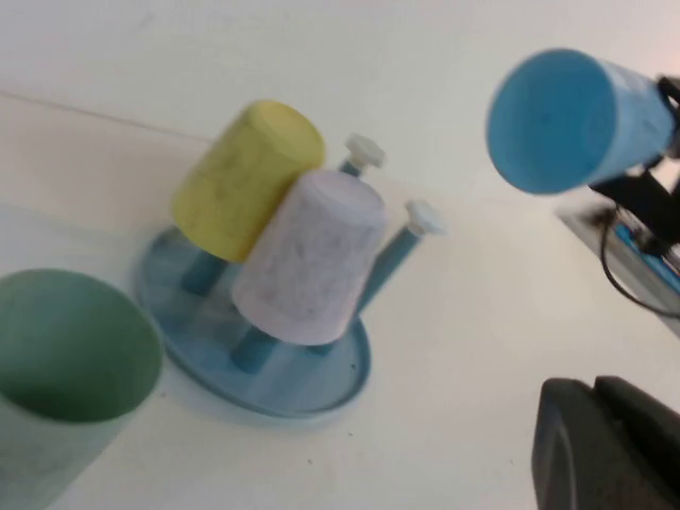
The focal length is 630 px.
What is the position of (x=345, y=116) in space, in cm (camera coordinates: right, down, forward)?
(0.5, -15.0, 67.7)

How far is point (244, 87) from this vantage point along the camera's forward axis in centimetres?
59.5

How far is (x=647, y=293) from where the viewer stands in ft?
3.679

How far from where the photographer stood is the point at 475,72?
0.725 m

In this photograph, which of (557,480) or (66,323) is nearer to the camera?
(557,480)

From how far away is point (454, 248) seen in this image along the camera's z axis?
31.16 inches

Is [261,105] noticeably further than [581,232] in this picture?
No

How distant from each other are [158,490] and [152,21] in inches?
14.24

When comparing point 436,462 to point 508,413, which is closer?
point 436,462

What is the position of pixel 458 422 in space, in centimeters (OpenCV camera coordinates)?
(9.5, 13.4, 51.9)

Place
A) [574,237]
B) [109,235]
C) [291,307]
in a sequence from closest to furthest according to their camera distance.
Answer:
[291,307] → [109,235] → [574,237]

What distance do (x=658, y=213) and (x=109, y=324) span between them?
32.8 centimetres

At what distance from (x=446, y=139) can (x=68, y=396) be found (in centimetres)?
58.9

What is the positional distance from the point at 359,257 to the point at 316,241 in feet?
0.094

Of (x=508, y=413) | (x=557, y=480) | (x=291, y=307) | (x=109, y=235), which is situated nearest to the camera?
(x=557, y=480)

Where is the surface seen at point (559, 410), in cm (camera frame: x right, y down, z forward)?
(3.4, 2.4, 10.1)

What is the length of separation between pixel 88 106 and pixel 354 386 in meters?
0.322

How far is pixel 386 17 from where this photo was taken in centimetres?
61.0

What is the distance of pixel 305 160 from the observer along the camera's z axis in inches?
15.00

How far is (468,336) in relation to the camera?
0.639 m

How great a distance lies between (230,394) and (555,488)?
0.317 m

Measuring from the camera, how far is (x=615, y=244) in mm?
1218

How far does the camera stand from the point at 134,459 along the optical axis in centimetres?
33.5
